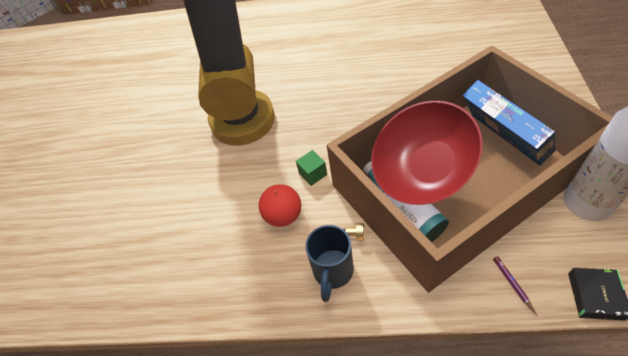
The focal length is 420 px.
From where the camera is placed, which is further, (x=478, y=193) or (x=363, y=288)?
(x=478, y=193)

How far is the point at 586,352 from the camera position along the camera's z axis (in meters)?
1.359

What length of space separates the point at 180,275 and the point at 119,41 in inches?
30.19

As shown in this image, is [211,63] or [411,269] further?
[211,63]

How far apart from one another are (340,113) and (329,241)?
1.066 ft

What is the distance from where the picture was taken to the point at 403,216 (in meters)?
0.597

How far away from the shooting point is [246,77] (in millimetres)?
771

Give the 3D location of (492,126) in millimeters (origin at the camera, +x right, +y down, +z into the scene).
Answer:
(335, -96, 780)

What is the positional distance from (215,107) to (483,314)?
22.89 inches

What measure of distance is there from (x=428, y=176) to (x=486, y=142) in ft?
0.628

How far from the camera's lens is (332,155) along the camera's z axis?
69.2 centimetres

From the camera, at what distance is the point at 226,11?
0.670 meters

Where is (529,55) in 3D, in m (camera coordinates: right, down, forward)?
(0.480, -0.273, 0.926)

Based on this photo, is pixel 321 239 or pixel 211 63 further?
pixel 211 63

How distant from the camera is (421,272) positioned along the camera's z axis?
62.5 centimetres

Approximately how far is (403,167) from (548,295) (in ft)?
0.958

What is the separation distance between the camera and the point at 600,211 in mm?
657

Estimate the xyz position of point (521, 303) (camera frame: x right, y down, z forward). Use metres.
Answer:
(0.310, 0.188, 0.622)

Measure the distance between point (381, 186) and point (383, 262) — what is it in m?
0.126

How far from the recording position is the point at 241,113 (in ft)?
2.679

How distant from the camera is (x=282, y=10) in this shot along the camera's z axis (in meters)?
1.148
